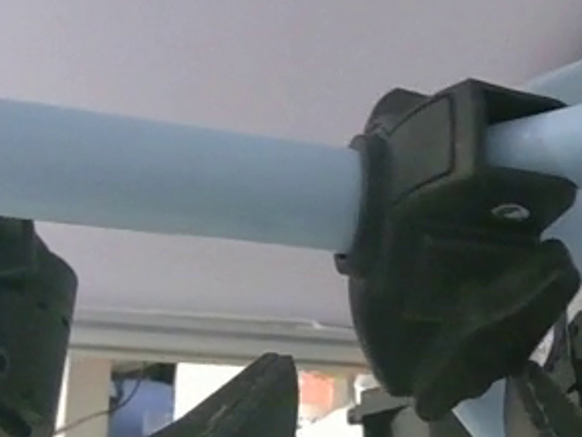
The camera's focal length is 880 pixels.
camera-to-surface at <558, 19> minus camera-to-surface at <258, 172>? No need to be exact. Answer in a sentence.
Taking the surface at <258, 172> as the reference, the surface at <558, 19> is farther away by 46 centimeters.
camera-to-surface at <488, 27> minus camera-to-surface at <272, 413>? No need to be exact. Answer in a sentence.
Taking the surface at <272, 413> as the reference, the surface at <488, 27> is farther away by 50 centimeters.
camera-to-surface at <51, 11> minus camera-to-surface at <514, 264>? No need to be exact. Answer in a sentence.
Taking the surface at <514, 264> as the reference, the surface at <51, 11> is farther away by 47 centimeters.
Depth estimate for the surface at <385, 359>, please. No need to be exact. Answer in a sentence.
Looking through the camera, the surface at <385, 359> is about 15 centimeters away.
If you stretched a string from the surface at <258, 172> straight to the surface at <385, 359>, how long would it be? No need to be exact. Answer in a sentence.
The straight-line distance between the surface at <258, 172> and the surface at <385, 359> is 4 centimeters.
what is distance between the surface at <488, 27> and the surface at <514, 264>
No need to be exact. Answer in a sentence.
From the surface at <488, 27> to the surface at <514, 264> it is 51 centimeters.
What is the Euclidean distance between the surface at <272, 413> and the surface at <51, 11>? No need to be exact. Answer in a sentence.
The Euclidean distance from the surface at <272, 413> to the surface at <51, 11> measures 54 centimeters.
